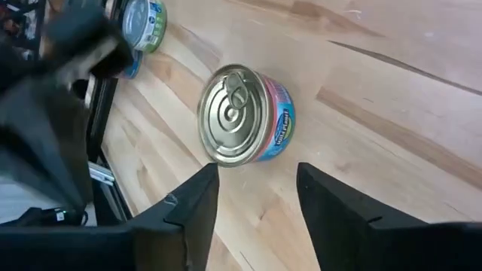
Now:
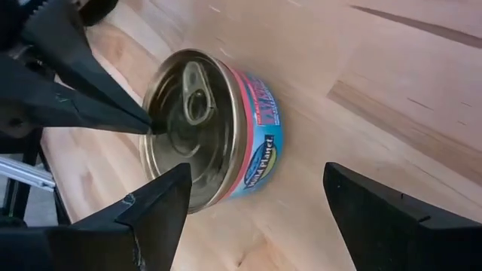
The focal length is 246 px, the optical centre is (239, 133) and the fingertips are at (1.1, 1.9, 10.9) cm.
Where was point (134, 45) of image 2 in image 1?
[181, 67]
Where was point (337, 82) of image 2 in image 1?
[321, 88]
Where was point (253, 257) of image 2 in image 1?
[270, 213]
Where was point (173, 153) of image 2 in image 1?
[221, 130]
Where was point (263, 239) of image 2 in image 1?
[277, 198]
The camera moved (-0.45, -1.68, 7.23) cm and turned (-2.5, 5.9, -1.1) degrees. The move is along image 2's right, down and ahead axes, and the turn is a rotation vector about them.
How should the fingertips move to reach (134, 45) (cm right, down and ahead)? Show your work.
In image 1: (181, 67)
Lens distortion: small
With the camera's turn undone = (181, 67) rotated by (2.5, -5.9, 1.1) degrees = (154, 52)
Shift in x = 154 - 134 = 20 px
Pixels from centre = 154 - 239 = -85 px
Depth = (focal length × move right - pixels from centre × move ahead) / shift = (246 × (-0.45) - (-85) × 7.23) / 20 = (-110.7 - (-614.55)) / 20 = 503.85 / 20 = 25.2 cm
Right of the camera ≈ -10.9 cm
Down from the camera ≈ -9.1 cm
From the fingertips = (right, down, depth) - fingertips = (-10.9, -9.1, 25.2) - (1.1, 1.9, 10.9) = (-12.0, -11.0, 14.3) cm
Would closing now pinch that exact spot? no
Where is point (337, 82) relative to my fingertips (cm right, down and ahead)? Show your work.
In image 1: (321, 88)
Lens distortion: small
With the camera's turn undone = (321, 88) rotated by (2.5, -5.9, 1.1) degrees = (295, 80)
Shift in x = 295 - 337 = -42 px
Pixels from centre = 295 - 239 = 56 px
Depth = (focal length × move right - pixels from centre × move ahead) / shift = (246 × (-0.45) - 56 × 7.23) / (-42) = (-110.7 - 404.88) / (-42) = -515.58 / (-42) = 12.3 cm
Right of the camera = (x - centre x) × depth / focal length = (337 - 239) × 12.3 / 246 = 4.9 cm
Down from the camera = (y - centre y) × depth / focal length = (82 - 133) × 12.3 / 246 = -2.6 cm
From the fingertips = (right, down, depth) - fingertips = (4.9, -2.6, 12.3) - (1.1, 1.9, 10.9) = (3.8, -4.5, 1.4) cm
Would closing now pinch that exact spot? no
